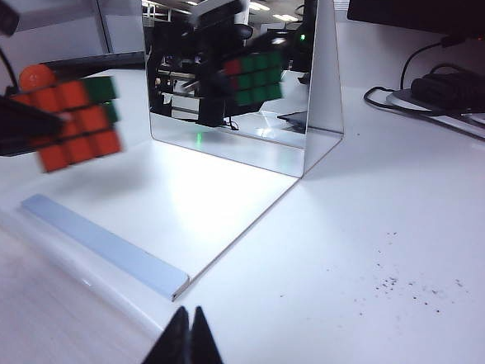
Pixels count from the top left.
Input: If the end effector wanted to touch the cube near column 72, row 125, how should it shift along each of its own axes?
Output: Left 108 millimeters, down 38 millimeters and forward 186 millimeters
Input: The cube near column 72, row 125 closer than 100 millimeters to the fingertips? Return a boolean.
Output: False
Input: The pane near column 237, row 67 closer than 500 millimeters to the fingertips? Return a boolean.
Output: True
